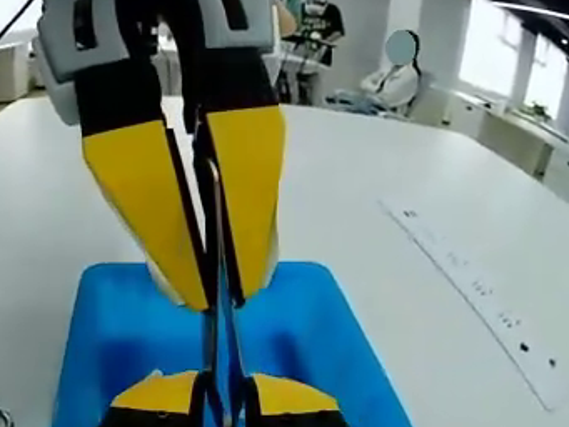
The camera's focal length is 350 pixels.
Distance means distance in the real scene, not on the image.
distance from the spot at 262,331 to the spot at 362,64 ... 4.69 m
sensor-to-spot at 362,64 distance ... 4.28 m
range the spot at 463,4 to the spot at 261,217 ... 4.71 m
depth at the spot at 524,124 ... 2.44 m
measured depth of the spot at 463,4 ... 3.35 m
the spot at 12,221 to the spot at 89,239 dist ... 0.08 m
